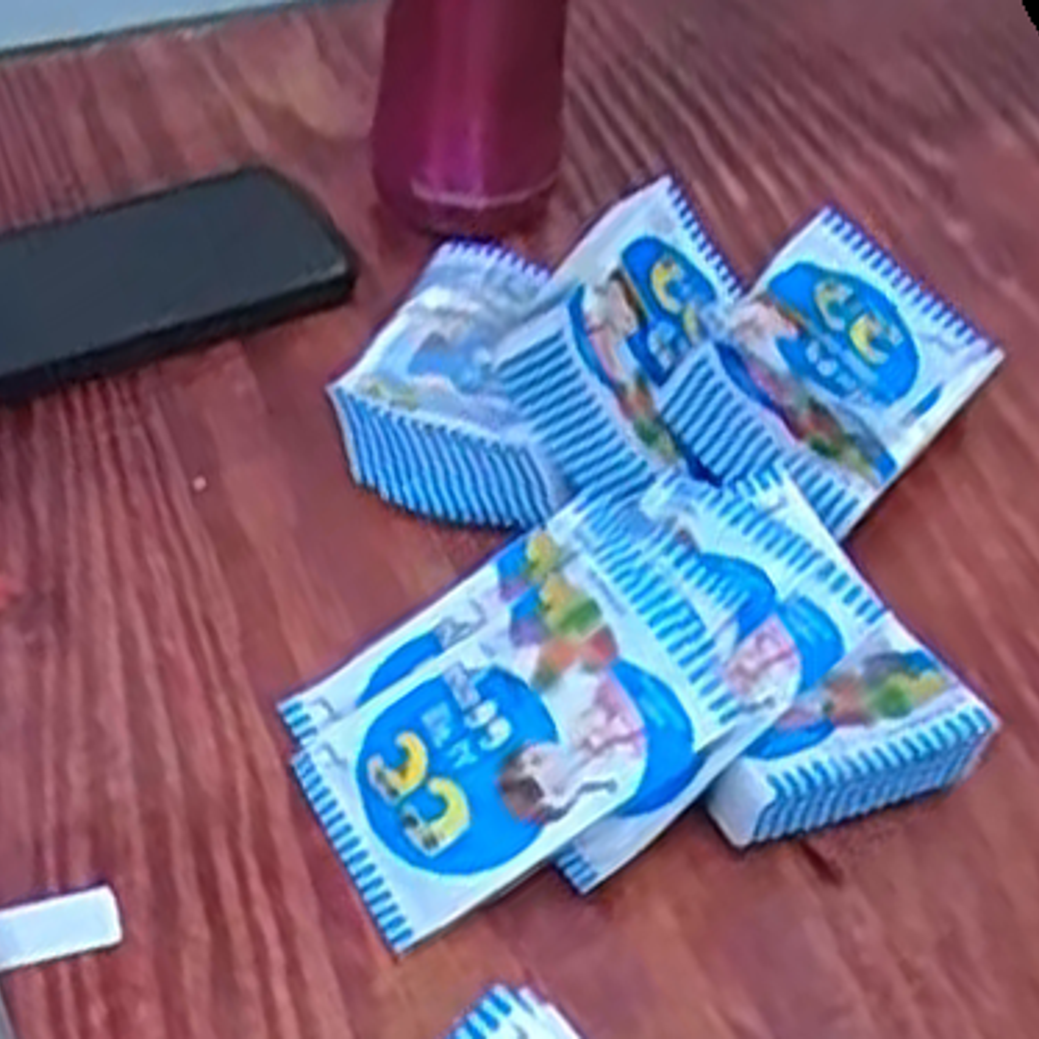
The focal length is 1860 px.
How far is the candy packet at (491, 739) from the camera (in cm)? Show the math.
Opposite edges: (328, 839), (683, 596)
Physical size ≈ 11.0 cm
Apparent size = √((683 − 328)² + (839 − 596)²) = 430 px
Depth = focal length × physical size / apparent size = 1860 × 11.0 / 430 = 47.6 cm
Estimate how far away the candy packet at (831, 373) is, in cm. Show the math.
Opposite edges: (902, 268), (717, 481)
Physical size ≈ 8.8 cm
Apparent size = √((902 − 717)² + (481 − 268)²) = 282 px
Depth = focal length × physical size / apparent size = 1860 × 8.8 / 282 = 58.0 cm
